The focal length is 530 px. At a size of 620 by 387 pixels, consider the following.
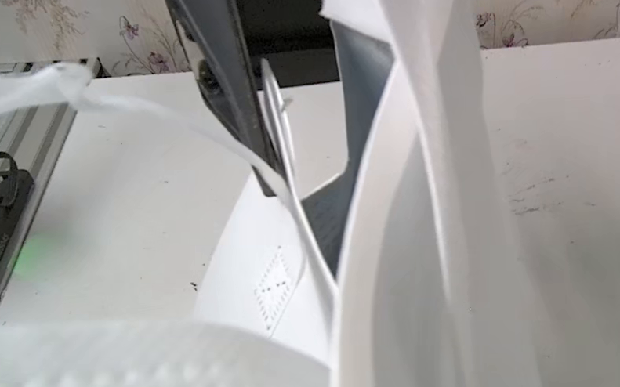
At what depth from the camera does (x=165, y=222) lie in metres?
0.529

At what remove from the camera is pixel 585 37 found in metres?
0.720

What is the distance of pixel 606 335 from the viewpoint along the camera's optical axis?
0.356m

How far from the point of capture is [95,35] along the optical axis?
75.5 cm

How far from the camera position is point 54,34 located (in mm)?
755

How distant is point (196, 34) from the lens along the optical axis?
21.1cm

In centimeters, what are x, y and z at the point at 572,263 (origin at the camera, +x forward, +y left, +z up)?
(41.1, -22.5, -5.5)

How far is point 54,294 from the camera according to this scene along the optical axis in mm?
482

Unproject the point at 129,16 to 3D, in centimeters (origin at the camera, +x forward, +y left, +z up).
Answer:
(74.0, 20.1, 19.1)

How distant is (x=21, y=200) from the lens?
0.566 m

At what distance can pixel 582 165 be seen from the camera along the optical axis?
49.8 cm
